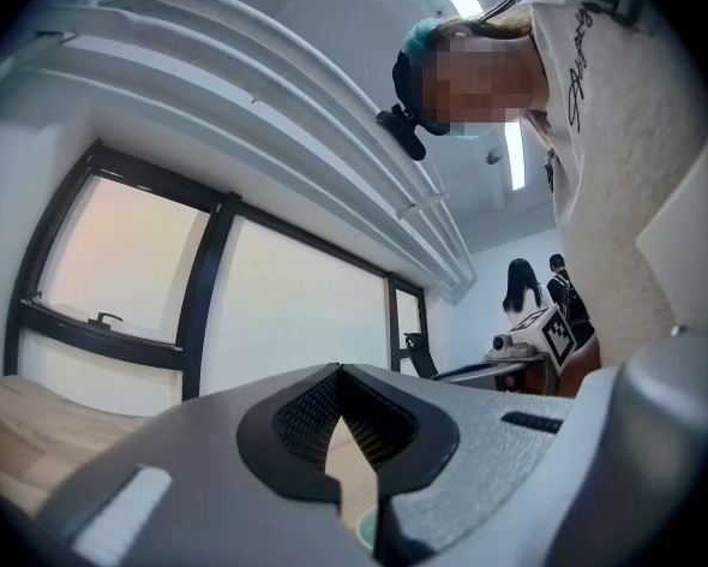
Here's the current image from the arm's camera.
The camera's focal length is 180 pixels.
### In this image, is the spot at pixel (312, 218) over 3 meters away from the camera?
nope

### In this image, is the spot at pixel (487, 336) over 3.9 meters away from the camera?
nope

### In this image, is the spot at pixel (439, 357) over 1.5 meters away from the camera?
yep

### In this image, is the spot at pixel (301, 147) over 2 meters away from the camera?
nope

